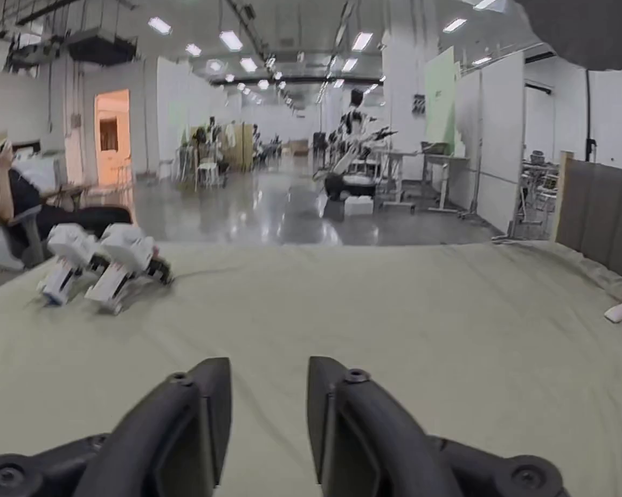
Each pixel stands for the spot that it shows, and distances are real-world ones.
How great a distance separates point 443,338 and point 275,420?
1.175ft

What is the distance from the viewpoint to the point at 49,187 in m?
1.775

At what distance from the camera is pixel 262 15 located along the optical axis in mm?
6095

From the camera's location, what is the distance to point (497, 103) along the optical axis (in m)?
2.593

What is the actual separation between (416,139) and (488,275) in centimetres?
535.3

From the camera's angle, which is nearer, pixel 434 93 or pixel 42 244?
pixel 42 244

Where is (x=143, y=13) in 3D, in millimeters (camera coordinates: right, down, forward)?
(-3667, -5424, 4840)

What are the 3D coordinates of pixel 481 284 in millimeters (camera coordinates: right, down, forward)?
(474, 103, 770)

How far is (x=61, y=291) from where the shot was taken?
1.925 feet

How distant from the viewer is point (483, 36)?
5539mm

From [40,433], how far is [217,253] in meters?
0.736

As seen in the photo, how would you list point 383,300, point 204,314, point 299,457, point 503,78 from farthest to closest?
point 503,78 → point 383,300 → point 204,314 → point 299,457

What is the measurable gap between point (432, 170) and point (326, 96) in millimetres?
3433

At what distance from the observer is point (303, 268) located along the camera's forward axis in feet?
2.839

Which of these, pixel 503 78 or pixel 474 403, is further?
pixel 503 78

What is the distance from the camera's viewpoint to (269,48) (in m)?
6.835

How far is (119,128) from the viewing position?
5.826 m

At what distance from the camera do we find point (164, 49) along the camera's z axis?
18.953ft

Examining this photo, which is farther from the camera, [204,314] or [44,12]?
[44,12]

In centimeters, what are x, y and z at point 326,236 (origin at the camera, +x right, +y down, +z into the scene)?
(14.9, -10.9, 284.4)

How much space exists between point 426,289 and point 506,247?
1.761 ft

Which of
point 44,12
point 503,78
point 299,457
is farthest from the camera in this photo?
point 44,12

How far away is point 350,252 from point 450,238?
2147 millimetres
